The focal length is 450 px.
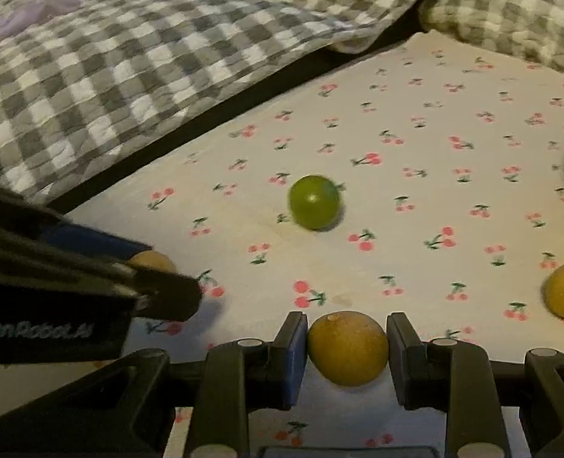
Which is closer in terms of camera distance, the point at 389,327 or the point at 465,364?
the point at 465,364

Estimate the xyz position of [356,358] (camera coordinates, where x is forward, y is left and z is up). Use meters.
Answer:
(0.128, -0.021, -0.038)

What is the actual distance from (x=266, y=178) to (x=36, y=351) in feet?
0.643

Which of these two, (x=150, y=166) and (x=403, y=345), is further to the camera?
(x=150, y=166)

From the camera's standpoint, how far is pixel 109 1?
0.362m

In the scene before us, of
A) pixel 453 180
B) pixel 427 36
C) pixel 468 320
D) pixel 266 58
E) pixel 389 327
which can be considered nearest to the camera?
pixel 389 327

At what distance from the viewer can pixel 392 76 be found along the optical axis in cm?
34.8

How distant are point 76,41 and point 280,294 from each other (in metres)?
0.241

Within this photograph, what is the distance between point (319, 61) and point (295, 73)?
0.028 meters

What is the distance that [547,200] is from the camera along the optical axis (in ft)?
0.771

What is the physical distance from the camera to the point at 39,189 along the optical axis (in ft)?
0.805

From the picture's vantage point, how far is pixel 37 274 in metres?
0.089

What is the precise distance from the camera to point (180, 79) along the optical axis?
0.954 feet

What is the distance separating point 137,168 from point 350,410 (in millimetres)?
214

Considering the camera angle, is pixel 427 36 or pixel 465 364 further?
pixel 427 36

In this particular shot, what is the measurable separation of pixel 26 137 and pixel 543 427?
29.1 centimetres

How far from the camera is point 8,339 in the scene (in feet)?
0.263

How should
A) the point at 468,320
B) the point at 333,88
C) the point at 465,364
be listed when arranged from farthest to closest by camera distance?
the point at 333,88
the point at 468,320
the point at 465,364

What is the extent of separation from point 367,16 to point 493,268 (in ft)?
0.859

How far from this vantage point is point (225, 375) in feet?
0.276

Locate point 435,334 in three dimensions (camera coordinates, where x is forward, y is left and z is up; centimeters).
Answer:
(18.4, -6.6, -4.6)

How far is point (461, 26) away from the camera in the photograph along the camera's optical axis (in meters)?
0.380

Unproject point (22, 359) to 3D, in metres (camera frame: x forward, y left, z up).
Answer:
(0.084, 0.057, -0.028)
